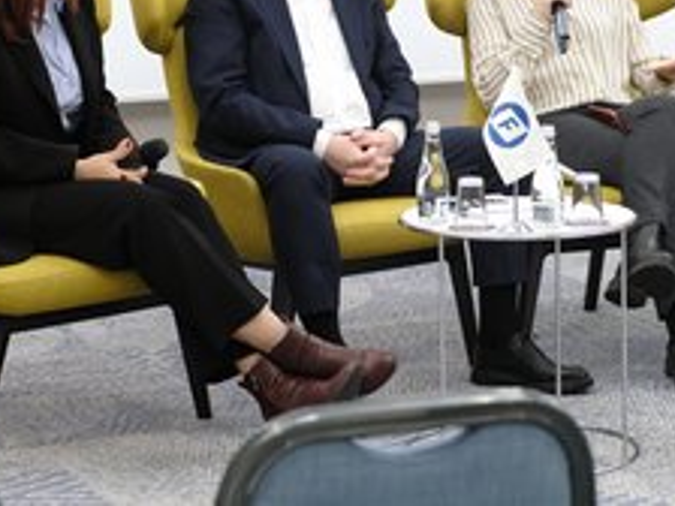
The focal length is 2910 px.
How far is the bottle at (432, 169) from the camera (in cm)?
599.6
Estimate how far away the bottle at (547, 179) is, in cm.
591.0
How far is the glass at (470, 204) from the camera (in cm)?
590.0
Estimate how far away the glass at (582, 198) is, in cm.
594.1
